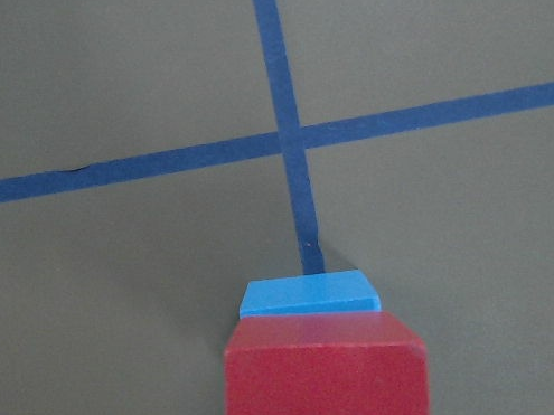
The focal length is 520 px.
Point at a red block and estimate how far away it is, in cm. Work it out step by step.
Pixel: (315, 377)
Opposite edges: (226, 378), (426, 378)
Size in pixels = 426 − 226 = 200 px
Real size ≈ 4.9 cm
Distance = focal length × real size ÷ size in pixels = 520 × 4.9 ÷ 200 = 12.7 cm
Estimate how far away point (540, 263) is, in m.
0.232
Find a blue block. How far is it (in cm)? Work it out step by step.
Pixel: (288, 301)
Opposite edges: (244, 296), (374, 290)
Size in pixels = √((374 − 244)² + (296 − 290)²) = 130 px
Real size ≈ 5.0 cm
Distance = focal length × real size ÷ size in pixels = 520 × 5.0 ÷ 130 = 20.0 cm
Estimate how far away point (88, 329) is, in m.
0.231
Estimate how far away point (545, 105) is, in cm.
23.0
